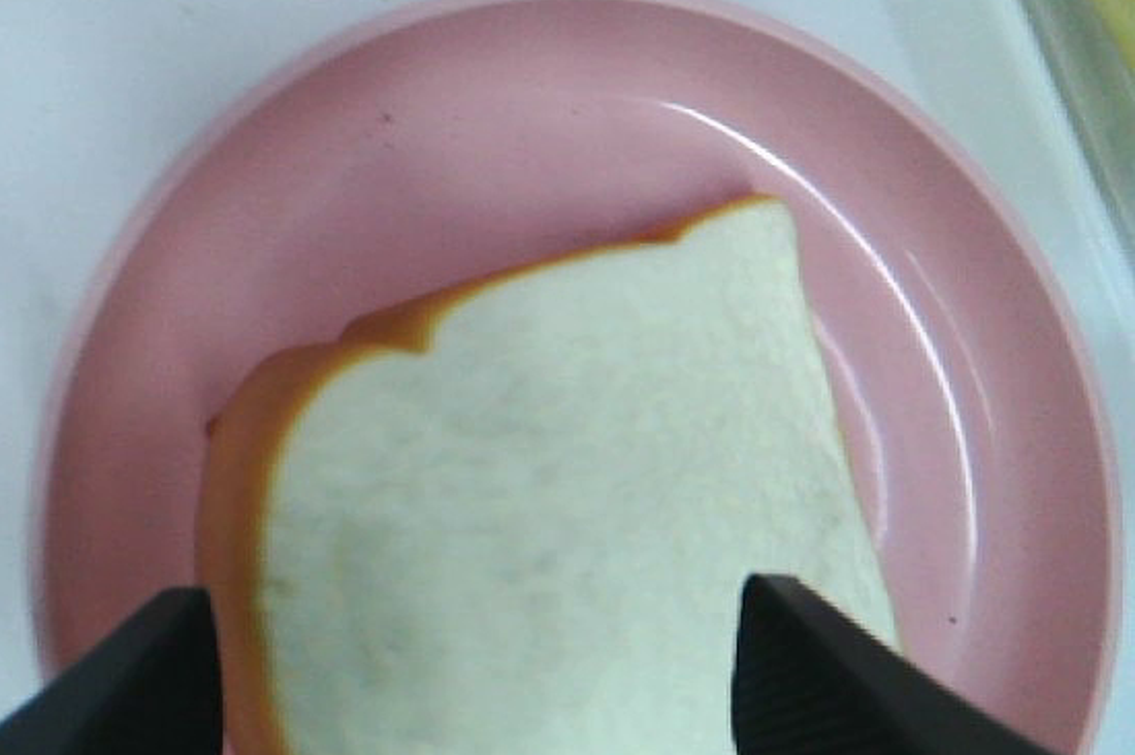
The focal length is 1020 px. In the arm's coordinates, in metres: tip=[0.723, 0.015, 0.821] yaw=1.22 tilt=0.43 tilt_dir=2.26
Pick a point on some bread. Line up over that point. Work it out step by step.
Bread: pixel (490, 512)
Spot straight below the gripper: (404, 584)
Gap right in the picture ~ 0.015 m
Gap up in the picture ~ 0.012 m
Picture right, in the arm's axes = (cos(yaw), sin(yaw)) = (cos(1.22), sin(1.22)) = (0.344, 0.939)
Picture up, in the arm's axes = (-sin(yaw), cos(yaw)) = (-0.939, 0.344)
Move = gap right * picture right + gap up * picture up = 0.015 * (0.344, 0.939) + 0.012 * (-0.939, 0.344) = (-0.006, 0.018) m
Target = tip + move = (0.723, 0.015) + (-0.006, 0.018) = (0.717, 0.033) m
Length of the move = sqrt((-0.006)**2 + 0.018**2) = 0.019 m
Lined up before moving (within 0.02 m)? 0.019 < 0.02, so yes
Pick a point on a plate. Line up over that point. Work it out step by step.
Plate: pixel (485, 130)
Spot straight below the gripper: (404, 584)
Gap right in the picture ~ 0.023 m
Gap up in the picture ~ 0.084 m
Picture right, in the arm's axes = (cos(yaw), sin(yaw)) = (cos(1.22), sin(1.22)) = (0.344, 0.939)
Picture up, in the arm's axes = (-sin(yaw), cos(yaw)) = (-0.939, 0.344)
Move = gap right * picture right + gap up * picture up = 0.023 * (0.344, 0.939) + 0.084 * (-0.939, 0.344) = (-0.071, 0.050) m
Target = tip + move = (0.723, 0.015) + (-0.071, 0.050) = (0.652, 0.065) m
Length of the move = sqrt((-0.071)**2 + 0.050**2) = 0.087 m
Lined up before moving (within 0.02 m)? 0.087 >= 0.02, so no
